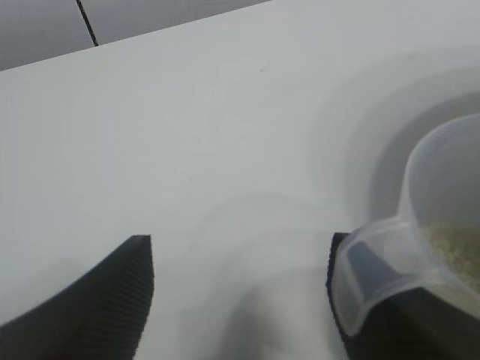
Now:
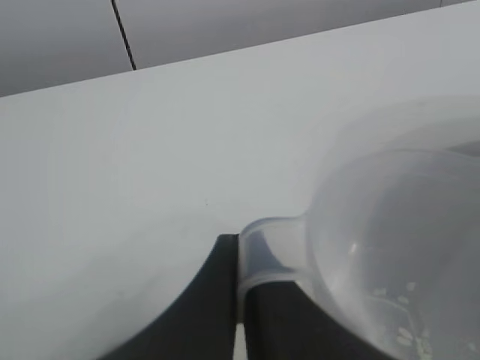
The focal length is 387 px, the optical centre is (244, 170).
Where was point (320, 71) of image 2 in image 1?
[299, 36]
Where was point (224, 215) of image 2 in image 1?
[211, 191]
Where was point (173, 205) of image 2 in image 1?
[153, 184]
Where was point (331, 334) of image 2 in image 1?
on the gripper
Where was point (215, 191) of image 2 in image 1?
[198, 166]
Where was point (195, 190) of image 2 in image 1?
[176, 166]
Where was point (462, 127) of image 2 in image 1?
[455, 82]
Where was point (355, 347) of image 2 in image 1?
on the gripper
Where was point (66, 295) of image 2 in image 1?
[35, 294]
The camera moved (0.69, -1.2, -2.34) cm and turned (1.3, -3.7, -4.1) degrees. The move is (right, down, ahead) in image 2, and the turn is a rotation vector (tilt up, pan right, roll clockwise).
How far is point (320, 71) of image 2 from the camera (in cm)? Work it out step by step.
Same point in image 1: (299, 36)
Lens distortion: small
Without the rotation = (299, 36) rotated by (-1.3, 3.7, 4.1) degrees = (333, 49)
Parallax in y = 49 − 71 = -22 px
Pixels from centre = 49 − 170 = -121 px
Depth = (focal length × move down − pixels from centre × move ahead) ÷ parallax = (387 × (-1.2) − (-121) × (-2.34)) ÷ (-22) = (-464.4 − 283.14) ÷ (-22) = -747.54 ÷ (-22) = 34.0 cm
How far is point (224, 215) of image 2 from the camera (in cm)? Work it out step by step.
Same point in image 1: (211, 191)
Lens distortion: small
Without the rotation = (211, 191) rotated by (-1.3, 3.7, 4.1) degrees = (234, 198)
Parallax in y = 198 − 215 = -17 px
Pixels from centre = 198 − 170 = 28 px
Depth = (focal length × move down − pixels from centre × move ahead) ÷ parallax = (387 × (-1.2) − 28 × (-2.34)) ÷ (-17) = (-464.4 − (-65.52)) ÷ (-17) = -398.88 ÷ (-17) = 23.5 cm
